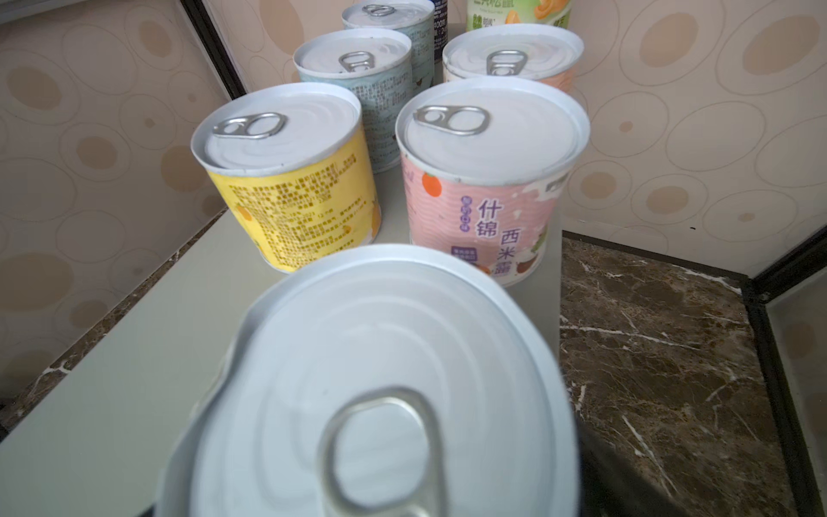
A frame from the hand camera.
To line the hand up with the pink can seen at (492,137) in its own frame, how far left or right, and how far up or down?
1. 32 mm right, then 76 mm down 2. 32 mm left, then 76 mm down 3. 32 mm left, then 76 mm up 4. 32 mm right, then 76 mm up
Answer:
4
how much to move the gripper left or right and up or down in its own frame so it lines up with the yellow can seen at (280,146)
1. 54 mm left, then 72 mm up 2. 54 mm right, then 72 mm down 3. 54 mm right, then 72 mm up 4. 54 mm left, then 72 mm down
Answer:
1
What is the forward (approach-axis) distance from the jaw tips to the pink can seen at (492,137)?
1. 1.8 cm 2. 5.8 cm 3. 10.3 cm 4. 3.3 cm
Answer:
2
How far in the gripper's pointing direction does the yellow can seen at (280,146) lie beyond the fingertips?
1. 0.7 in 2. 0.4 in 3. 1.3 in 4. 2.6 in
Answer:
4
